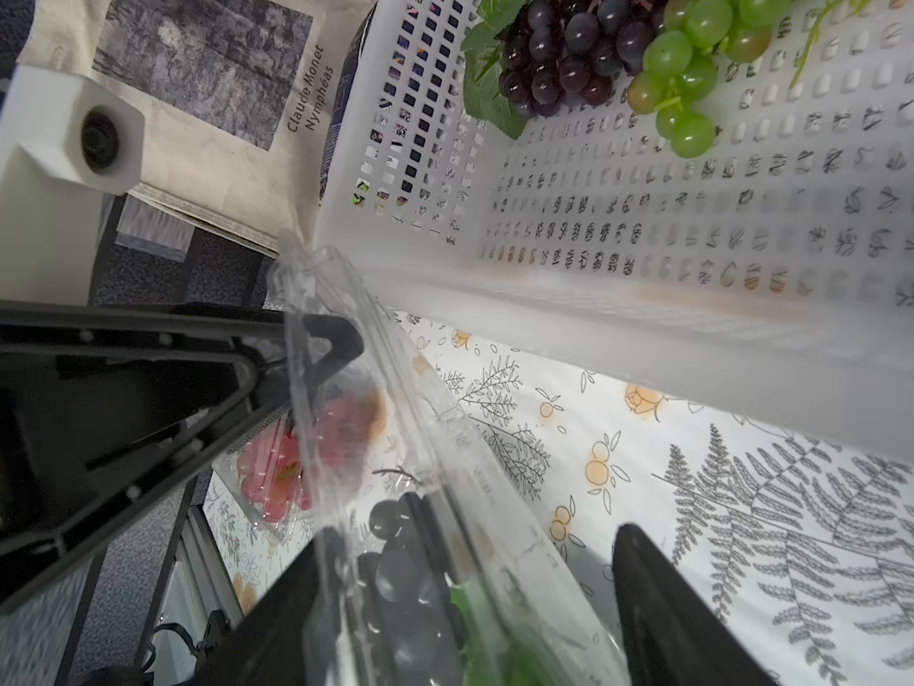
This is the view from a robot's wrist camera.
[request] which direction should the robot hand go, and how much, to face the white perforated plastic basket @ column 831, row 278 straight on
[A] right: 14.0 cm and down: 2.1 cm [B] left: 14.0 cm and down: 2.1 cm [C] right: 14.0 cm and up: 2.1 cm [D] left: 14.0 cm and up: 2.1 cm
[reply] [C]
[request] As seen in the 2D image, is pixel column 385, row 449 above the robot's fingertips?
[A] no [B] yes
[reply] [B]
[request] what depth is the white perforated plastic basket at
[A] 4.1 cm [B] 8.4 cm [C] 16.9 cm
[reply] [C]
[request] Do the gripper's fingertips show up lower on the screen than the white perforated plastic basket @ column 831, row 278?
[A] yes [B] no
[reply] [A]
